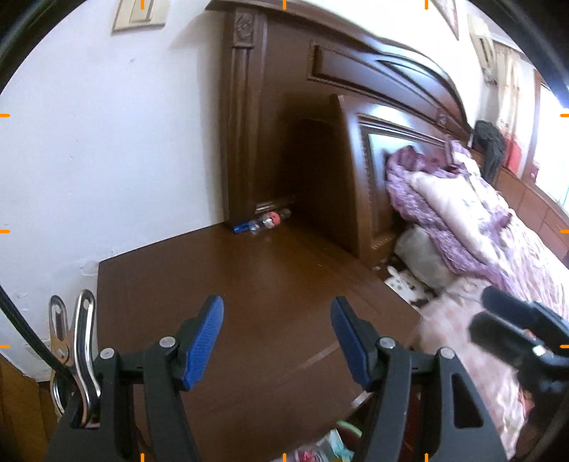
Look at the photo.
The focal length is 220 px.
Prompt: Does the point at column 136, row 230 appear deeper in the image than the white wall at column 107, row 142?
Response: yes

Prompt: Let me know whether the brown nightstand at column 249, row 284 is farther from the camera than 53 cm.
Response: no

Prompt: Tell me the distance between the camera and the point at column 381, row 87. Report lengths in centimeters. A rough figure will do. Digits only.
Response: 42

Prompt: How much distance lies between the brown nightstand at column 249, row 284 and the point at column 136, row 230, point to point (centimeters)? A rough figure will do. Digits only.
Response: 24

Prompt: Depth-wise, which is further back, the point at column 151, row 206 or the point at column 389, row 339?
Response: point at column 151, row 206

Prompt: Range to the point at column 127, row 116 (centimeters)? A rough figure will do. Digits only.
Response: 24

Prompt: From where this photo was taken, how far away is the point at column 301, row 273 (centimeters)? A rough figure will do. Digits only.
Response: 35

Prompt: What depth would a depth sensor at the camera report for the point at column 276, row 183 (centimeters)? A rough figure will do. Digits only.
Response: 45

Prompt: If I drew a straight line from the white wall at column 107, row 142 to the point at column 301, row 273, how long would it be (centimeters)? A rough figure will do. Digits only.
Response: 39

